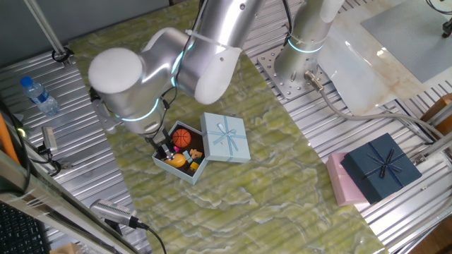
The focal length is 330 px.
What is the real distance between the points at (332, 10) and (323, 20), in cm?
4.3
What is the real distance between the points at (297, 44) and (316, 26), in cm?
10.2
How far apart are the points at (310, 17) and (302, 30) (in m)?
0.06
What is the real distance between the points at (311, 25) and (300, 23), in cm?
3.9
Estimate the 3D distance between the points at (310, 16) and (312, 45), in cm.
11.6
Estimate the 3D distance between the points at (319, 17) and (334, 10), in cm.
4.4
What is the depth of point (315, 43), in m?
1.05
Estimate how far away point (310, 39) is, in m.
1.03
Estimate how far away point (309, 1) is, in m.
0.92
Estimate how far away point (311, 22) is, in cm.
97.7
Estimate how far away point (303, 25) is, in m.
1.00
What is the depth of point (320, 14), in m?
0.94
